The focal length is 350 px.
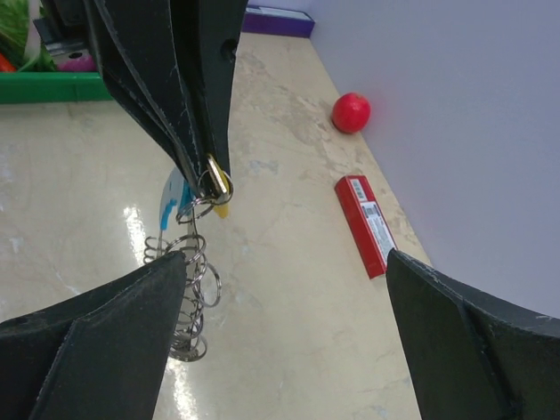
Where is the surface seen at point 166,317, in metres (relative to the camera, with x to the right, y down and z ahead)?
(-0.040, 0.038, 0.123)

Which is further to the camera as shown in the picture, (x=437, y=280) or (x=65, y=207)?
(x=65, y=207)

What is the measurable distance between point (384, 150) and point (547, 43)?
1.046ft

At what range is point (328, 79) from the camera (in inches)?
31.94

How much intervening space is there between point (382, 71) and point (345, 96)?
0.09 m

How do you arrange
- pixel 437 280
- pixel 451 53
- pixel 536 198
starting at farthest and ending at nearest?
pixel 451 53
pixel 536 198
pixel 437 280

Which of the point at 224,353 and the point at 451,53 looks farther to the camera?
the point at 451,53

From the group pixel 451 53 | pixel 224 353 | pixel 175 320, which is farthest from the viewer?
pixel 451 53

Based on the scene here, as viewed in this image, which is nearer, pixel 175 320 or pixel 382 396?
pixel 175 320

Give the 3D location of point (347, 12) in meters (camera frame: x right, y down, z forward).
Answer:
(0.144, -0.422, 0.743)

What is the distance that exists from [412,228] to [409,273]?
24.38 inches

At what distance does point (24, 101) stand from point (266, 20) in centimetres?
50.3

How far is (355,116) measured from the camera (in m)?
0.70

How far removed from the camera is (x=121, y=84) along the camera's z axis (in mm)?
161

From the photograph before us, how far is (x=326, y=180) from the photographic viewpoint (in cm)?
66.7

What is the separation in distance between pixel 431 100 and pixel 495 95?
11.1 centimetres

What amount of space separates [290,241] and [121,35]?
481 mm

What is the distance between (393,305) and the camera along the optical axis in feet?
0.45

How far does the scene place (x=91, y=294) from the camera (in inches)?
3.74

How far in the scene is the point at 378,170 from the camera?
2.415ft

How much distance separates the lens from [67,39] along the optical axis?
15.7cm

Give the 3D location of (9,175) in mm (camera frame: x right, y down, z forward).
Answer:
(-351, -44, 457)

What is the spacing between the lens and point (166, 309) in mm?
124
